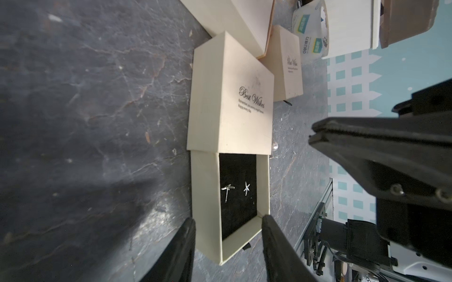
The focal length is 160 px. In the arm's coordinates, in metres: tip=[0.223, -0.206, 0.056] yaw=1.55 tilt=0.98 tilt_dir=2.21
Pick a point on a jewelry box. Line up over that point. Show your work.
Jewelry box: at (232, 97)
Going straight down, the gripper lands at: (184, 208)
Error right in the picture ≈ 0.013 m
Error up in the picture ≈ 0.078 m
Picture right, in the arm's axes = (cos(yaw), sin(yaw)) = (cos(1.55), sin(1.55)) = (0.021, 1.000)
Picture up, in the arm's axes = (-sin(yaw), cos(yaw)) = (-1.000, 0.021)
Move = error right × picture right + error up × picture up = 0.013 × (0.021, 1.000) + 0.078 × (-1.000, 0.021) = (-0.078, 0.015) m
Goal = tip + move = (0.223, -0.206) + (-0.078, 0.015) = (0.145, -0.191) m
Length of the move = √((-0.078)² + 0.015²) = 0.079 m
Lined up to begin with (within 0.02 m)? 0.079 ≥ 0.02, so no
